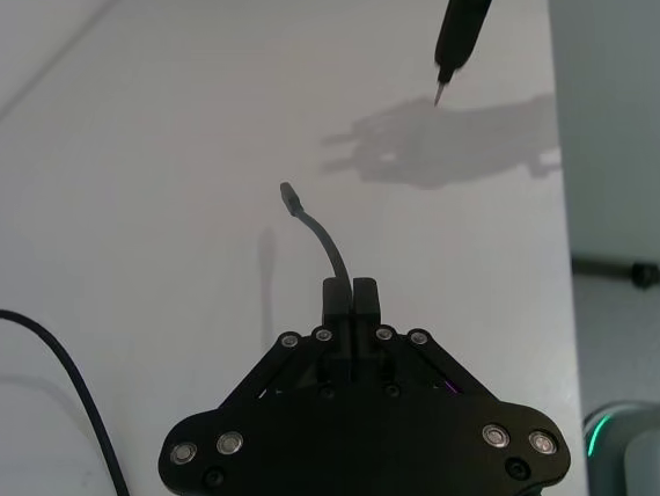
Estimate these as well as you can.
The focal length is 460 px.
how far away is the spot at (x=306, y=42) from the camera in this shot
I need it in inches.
Maybe 16 inches.

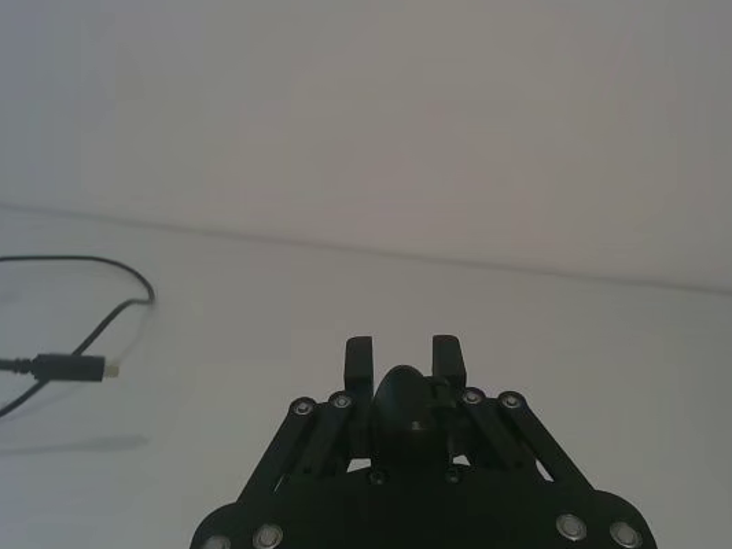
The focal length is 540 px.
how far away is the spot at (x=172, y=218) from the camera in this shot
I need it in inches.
Maybe 28 inches.

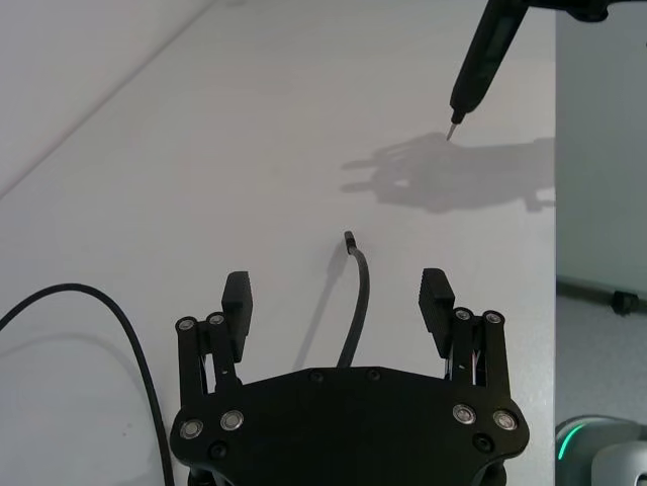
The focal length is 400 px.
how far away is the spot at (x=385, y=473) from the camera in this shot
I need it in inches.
Maybe 3 inches.

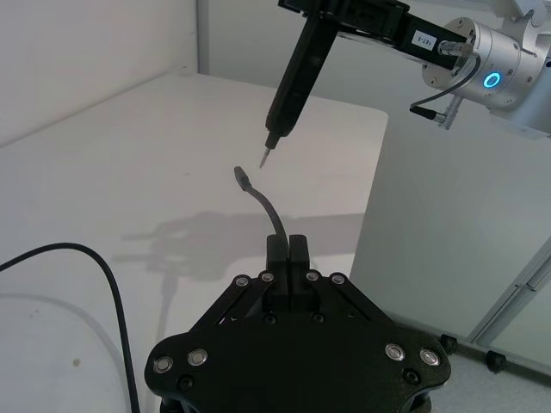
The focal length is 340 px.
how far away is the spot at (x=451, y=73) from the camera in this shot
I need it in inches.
Maybe 11 inches.

